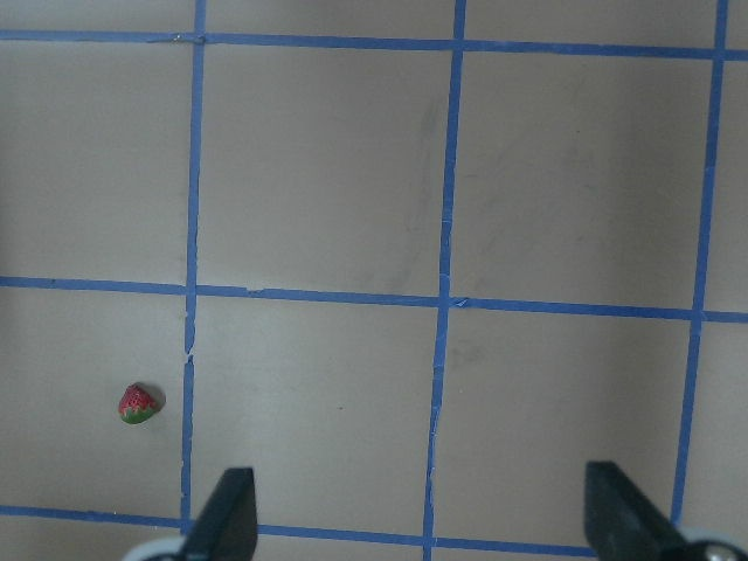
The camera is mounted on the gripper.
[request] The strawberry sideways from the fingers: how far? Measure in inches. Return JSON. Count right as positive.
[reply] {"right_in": -9.5}
